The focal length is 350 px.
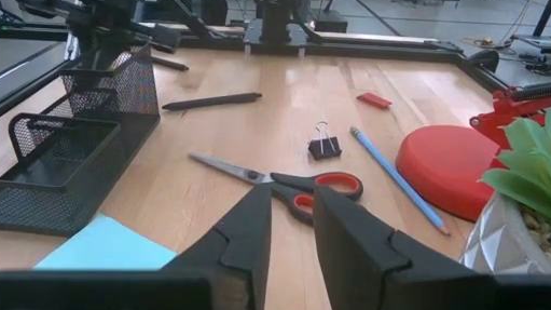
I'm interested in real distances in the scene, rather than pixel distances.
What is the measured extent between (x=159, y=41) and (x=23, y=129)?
7.18 inches

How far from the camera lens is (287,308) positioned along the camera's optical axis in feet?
0.755

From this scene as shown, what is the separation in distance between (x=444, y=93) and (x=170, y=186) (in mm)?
465

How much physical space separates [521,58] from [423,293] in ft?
14.299

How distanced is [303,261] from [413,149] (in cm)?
18.2

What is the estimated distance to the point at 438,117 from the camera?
493 millimetres

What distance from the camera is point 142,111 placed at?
388mm

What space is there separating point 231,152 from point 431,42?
593mm

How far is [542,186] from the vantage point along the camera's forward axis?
0.439 ft

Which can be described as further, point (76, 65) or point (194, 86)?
point (194, 86)

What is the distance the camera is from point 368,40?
29.79 inches

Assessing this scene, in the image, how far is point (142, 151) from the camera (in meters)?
0.378

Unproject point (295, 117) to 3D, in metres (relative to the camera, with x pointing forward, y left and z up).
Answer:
(0.470, -0.027, 0.051)

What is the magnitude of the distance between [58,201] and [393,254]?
27.0cm

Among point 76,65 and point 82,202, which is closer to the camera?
point 82,202

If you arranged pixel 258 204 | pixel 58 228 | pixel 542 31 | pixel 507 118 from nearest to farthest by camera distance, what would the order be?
pixel 258 204 < pixel 58 228 < pixel 507 118 < pixel 542 31

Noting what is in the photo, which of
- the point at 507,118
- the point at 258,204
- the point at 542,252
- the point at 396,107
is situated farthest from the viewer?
the point at 396,107

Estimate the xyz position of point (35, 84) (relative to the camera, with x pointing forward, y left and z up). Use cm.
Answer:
(50.7, 37.0, 10.8)

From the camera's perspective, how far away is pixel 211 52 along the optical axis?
2.274ft

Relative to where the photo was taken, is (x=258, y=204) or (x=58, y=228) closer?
(x=258, y=204)

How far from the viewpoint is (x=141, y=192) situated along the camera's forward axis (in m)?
0.320

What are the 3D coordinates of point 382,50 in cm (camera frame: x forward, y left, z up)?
(71.1, -21.7, 21.4)

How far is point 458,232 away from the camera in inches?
11.92
